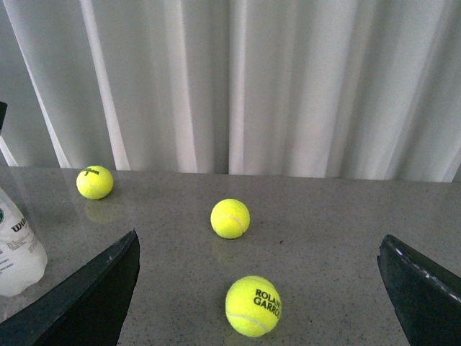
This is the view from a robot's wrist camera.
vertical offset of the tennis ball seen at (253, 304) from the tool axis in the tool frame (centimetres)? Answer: You'd move 22.1 cm down.
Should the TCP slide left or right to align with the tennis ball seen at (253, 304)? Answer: The answer is right.
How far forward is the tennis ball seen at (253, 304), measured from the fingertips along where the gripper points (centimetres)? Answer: 13.4 cm.
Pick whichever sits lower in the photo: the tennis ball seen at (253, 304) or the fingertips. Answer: The tennis ball seen at (253, 304) is lower in the photo.
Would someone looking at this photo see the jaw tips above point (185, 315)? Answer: Yes.
